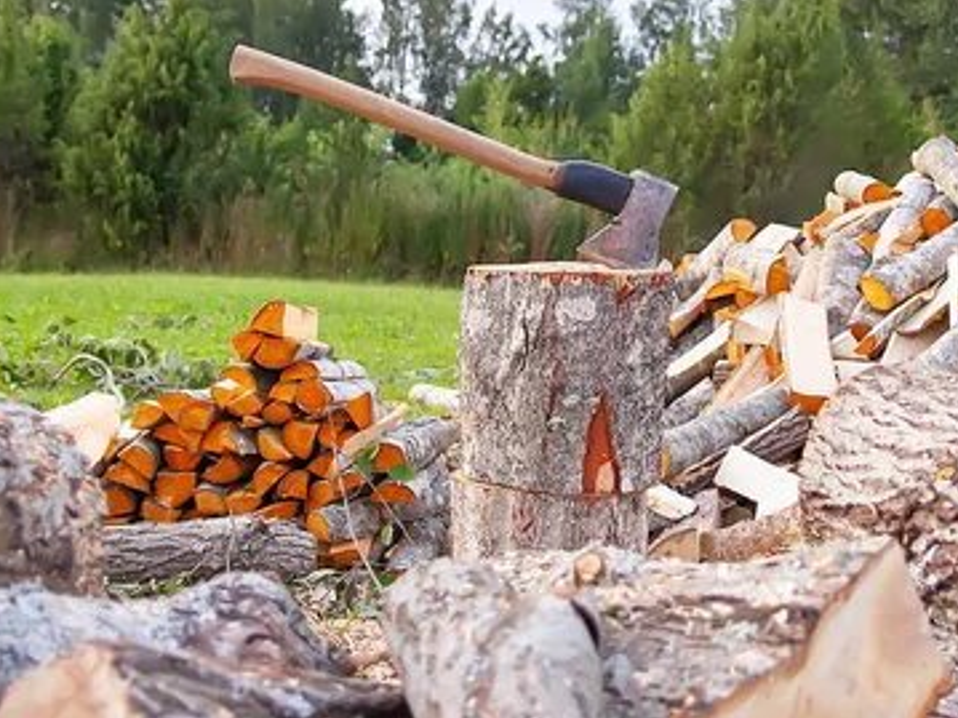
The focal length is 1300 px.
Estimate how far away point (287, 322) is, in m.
4.359
